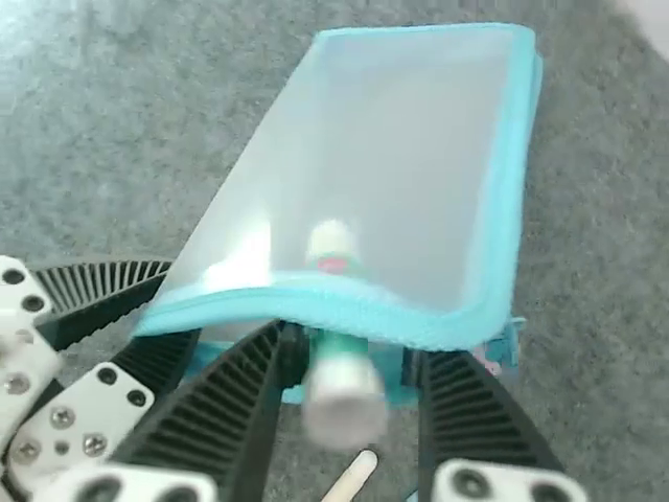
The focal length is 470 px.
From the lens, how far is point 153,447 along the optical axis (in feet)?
0.27

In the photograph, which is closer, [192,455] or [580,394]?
[192,455]

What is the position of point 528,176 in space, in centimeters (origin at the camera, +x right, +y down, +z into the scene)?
(12.5, -4.4, 29.9)

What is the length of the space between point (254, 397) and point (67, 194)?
228mm

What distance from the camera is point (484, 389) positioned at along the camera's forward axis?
0.328ft

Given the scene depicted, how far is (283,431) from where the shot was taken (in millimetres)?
266

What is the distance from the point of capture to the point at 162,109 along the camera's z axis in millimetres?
282

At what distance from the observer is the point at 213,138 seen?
283mm

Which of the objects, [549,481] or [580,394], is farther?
[580,394]

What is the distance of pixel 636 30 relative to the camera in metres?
0.32

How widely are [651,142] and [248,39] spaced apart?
0.27 m

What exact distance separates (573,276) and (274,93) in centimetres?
21.6

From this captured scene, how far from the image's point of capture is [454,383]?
0.10 metres

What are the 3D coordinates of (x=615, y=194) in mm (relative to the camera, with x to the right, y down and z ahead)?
(182, -33, 304)

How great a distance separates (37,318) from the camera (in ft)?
0.50

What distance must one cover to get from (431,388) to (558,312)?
226 mm

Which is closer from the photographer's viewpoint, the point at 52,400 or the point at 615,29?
the point at 52,400
